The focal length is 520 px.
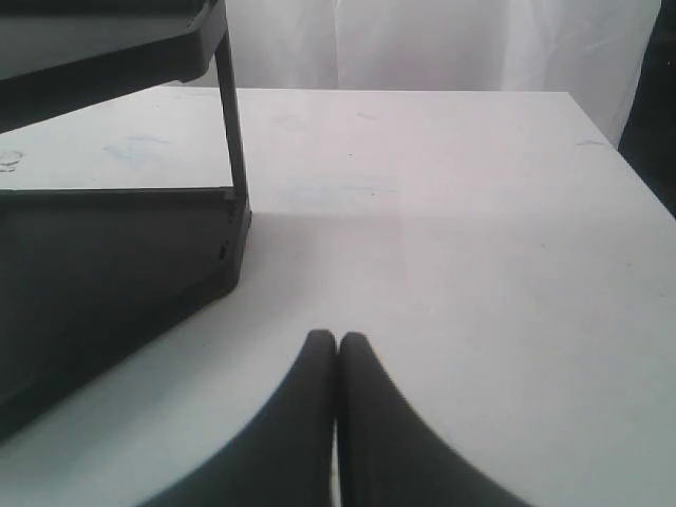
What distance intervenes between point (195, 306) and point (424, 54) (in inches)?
21.52

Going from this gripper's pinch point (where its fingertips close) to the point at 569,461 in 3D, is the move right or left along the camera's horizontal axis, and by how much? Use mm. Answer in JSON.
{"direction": "right", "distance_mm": 117}

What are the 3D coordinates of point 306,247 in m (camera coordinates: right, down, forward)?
(-0.024, 0.012, 0.419)

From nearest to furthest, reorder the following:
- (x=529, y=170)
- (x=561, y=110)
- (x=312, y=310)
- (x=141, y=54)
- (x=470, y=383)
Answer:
(x=141, y=54), (x=470, y=383), (x=312, y=310), (x=529, y=170), (x=561, y=110)

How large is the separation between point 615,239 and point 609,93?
0.432 meters

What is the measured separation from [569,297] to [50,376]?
33.2 centimetres

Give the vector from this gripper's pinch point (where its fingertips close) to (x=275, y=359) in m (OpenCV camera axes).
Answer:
(-0.038, 0.047, 0.203)

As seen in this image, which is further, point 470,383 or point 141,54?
point 470,383

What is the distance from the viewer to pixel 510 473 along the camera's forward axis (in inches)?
10.11

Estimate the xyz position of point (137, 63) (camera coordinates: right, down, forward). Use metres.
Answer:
(-0.095, -0.081, 0.251)

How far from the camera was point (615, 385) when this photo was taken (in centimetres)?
29.9

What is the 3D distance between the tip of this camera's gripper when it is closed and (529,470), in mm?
187

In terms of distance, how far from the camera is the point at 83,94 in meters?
0.245

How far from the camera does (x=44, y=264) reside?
1.294 ft

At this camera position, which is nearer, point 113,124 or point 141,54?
point 141,54

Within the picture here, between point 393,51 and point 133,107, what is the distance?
0.367 m

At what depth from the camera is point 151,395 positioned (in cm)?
30.4

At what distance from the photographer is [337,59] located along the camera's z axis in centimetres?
77.7

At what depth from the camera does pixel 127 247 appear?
405 millimetres

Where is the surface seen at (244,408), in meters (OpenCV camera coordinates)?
(-0.052, 0.099, 0.295)

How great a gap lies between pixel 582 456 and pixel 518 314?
10.4cm

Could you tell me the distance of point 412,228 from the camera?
0.436m

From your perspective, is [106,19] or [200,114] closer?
[106,19]

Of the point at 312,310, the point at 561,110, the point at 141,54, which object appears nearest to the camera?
the point at 141,54

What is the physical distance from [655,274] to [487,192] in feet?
0.498

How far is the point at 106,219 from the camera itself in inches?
17.44

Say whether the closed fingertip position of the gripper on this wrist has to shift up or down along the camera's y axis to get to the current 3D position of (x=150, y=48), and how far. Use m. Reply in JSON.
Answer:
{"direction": "up", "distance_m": 0.121}
